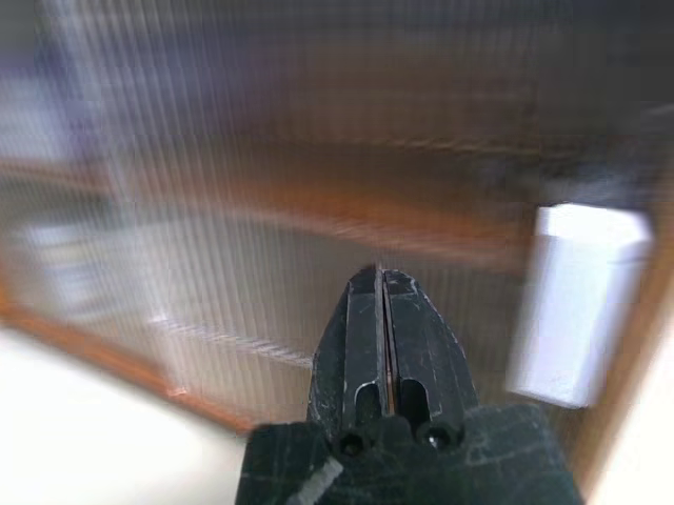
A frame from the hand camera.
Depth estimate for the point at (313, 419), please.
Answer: 6.8 cm
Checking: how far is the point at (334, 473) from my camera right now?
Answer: 5.3 cm
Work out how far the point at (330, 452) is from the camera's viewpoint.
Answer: 5.6 cm
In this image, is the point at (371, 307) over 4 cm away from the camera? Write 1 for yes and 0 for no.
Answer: 1
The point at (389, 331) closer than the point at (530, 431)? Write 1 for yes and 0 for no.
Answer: 0
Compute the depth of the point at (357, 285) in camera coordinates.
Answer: 9.5 cm
